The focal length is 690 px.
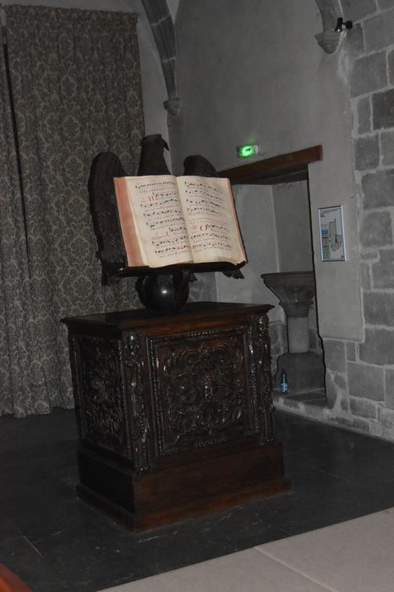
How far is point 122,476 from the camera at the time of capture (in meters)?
3.01

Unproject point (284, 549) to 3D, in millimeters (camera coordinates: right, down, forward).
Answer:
(186, 538, 1459)

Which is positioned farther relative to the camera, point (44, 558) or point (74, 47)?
point (74, 47)

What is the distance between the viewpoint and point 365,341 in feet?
13.8

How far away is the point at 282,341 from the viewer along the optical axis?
587cm

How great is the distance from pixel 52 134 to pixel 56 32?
82 centimetres

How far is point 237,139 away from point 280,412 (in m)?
2.06

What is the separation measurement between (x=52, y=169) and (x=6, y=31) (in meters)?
1.12

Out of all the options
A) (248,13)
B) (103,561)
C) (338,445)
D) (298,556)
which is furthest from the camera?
(248,13)

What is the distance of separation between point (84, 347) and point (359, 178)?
6.50 ft

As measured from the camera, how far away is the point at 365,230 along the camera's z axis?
4125 millimetres

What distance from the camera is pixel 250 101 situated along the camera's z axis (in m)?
5.00

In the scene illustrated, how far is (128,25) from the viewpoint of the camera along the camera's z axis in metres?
5.82

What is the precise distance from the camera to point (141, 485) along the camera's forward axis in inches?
116

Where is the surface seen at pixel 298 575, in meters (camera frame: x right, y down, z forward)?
(0.20, 0.54, 1.34)

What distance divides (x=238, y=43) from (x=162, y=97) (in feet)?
3.95

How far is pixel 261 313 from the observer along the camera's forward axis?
3.24 metres

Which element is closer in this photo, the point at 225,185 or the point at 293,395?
the point at 225,185

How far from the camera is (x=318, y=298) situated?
15.0 ft

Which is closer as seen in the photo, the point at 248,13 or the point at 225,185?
the point at 225,185

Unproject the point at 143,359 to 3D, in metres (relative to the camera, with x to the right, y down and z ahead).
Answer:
(-0.23, 0.27, 2.95)

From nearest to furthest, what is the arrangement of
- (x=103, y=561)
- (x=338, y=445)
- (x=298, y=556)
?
(x=298, y=556), (x=103, y=561), (x=338, y=445)

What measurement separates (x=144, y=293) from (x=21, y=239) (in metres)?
2.55
